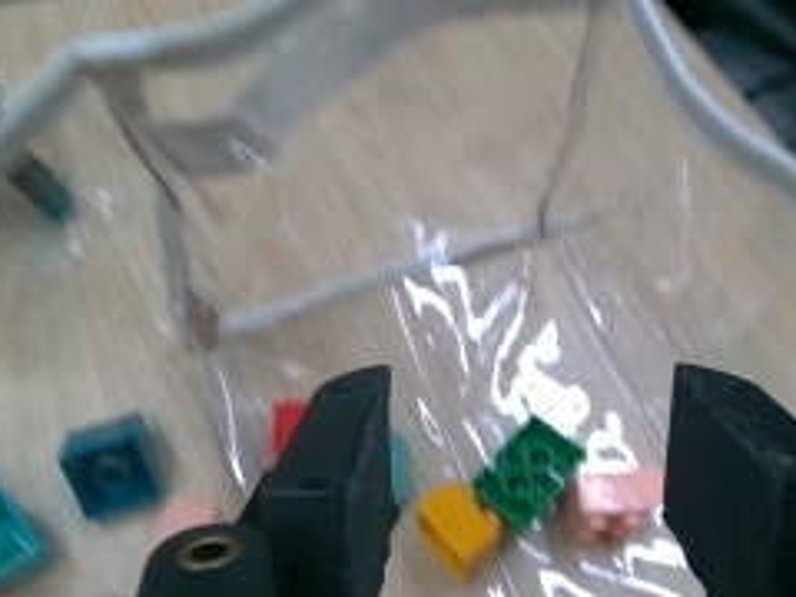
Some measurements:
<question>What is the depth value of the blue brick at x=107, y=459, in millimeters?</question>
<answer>298 millimeters</answer>
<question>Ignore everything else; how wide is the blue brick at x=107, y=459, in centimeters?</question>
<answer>3.5 centimeters</answer>
